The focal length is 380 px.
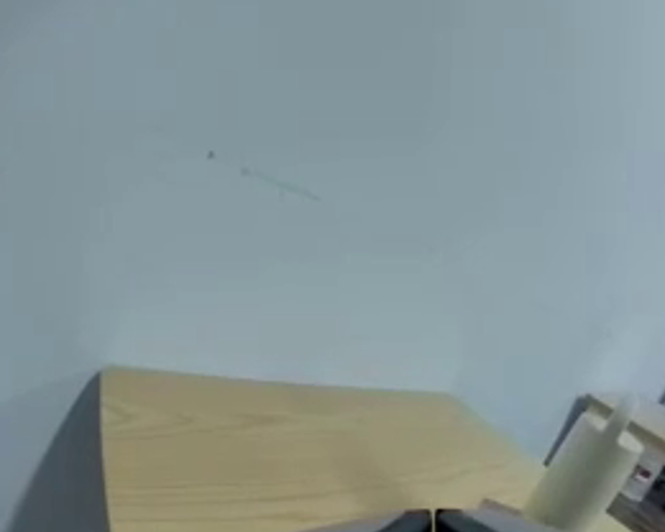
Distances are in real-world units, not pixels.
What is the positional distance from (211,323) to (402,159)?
30.8 cm

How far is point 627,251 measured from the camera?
0.91 metres

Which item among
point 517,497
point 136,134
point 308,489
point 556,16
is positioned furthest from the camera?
point 556,16

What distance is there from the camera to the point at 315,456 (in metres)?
0.37

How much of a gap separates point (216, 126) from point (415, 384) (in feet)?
1.64

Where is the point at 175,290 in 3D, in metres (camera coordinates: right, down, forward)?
(-0.168, 0.023, 0.414)

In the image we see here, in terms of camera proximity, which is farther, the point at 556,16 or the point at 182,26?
the point at 556,16

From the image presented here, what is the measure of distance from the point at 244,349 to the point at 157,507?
235mm

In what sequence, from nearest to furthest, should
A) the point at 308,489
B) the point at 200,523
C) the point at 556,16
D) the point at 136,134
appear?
the point at 200,523 < the point at 308,489 < the point at 136,134 < the point at 556,16

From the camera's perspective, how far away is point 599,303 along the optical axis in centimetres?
91.6

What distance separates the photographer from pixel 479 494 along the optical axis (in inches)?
15.15

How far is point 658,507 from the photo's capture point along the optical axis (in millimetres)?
1824

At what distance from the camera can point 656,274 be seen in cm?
110.9

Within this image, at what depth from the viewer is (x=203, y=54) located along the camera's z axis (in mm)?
359

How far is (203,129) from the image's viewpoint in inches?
15.03

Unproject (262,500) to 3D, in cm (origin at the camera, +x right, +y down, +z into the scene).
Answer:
(-6.6, 19.0, 29.0)

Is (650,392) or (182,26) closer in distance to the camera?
(182,26)

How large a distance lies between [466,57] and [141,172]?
16.61 inches

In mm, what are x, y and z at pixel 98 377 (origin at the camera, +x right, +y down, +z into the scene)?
(-258, 112, 395)

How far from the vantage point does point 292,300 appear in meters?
0.48

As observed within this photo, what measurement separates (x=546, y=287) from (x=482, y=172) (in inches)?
13.81

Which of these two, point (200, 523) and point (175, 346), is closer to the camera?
point (200, 523)

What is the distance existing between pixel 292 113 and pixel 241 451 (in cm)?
34.5
